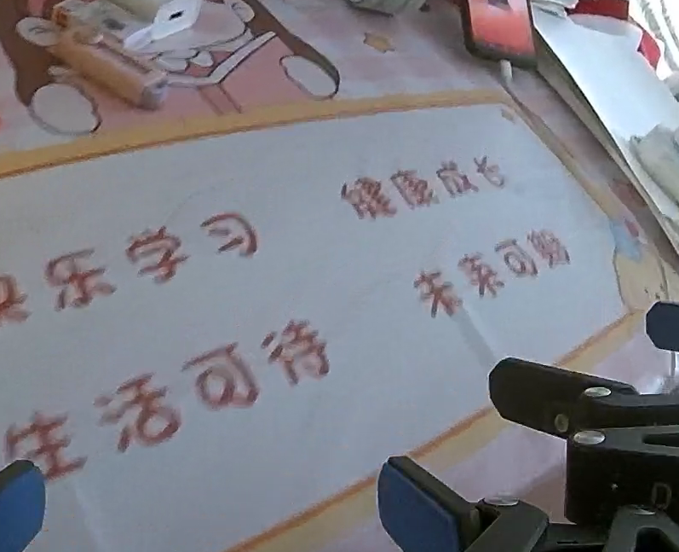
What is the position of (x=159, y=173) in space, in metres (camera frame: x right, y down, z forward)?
(-0.085, -0.050, 0.296)

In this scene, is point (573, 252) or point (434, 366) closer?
point (434, 366)

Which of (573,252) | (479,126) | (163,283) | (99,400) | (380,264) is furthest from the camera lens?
(479,126)

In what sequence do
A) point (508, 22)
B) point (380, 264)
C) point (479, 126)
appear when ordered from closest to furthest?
point (380, 264), point (479, 126), point (508, 22)

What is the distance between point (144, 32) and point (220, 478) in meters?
0.264

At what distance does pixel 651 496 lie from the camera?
0.107 meters

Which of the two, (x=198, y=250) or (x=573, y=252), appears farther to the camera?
(x=573, y=252)

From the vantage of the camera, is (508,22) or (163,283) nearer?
(163,283)

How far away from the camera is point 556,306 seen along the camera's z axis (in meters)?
0.354

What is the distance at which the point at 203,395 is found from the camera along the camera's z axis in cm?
23.3

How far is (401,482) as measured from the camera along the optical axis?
13.0 centimetres

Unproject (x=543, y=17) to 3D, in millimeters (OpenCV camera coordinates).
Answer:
(235, -282, 640)

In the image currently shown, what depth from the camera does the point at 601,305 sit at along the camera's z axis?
37.5cm

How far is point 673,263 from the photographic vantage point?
1.484ft

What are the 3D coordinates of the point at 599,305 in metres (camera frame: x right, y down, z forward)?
(0.163, 0.016, 0.374)

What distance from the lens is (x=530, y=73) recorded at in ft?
1.808

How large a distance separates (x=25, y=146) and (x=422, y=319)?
20.8 centimetres

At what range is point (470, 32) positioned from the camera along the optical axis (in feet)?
1.632

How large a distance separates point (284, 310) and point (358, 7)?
0.333 m

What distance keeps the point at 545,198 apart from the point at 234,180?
0.224m

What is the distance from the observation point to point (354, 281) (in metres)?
0.301

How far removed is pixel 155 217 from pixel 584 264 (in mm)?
268

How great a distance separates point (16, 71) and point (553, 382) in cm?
30.6
